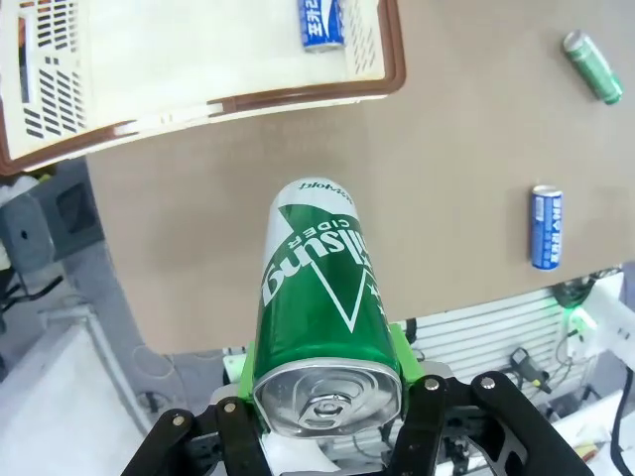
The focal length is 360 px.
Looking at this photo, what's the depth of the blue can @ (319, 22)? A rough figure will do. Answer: About 36 cm.
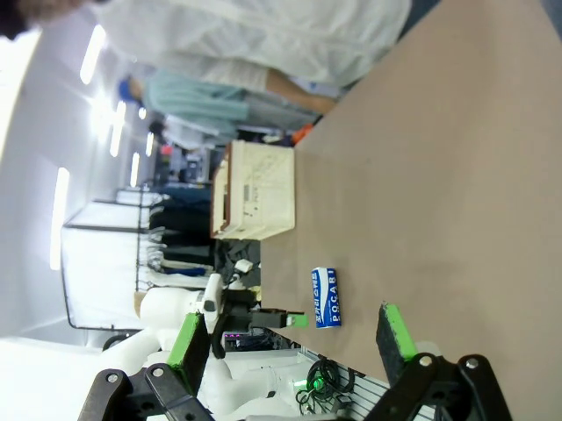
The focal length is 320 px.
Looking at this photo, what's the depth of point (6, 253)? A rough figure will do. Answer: About 174 cm.
